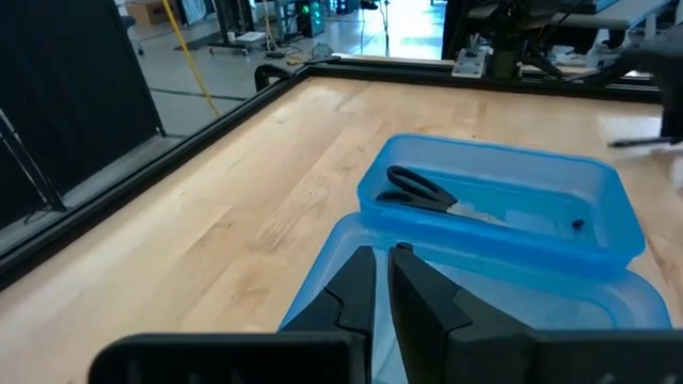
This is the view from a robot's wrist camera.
### Fingertips to the black-handled scissors at (x=421, y=195): how far?
a. 24.4 centimeters
b. 17.2 centimeters
a. 24.4 centimeters

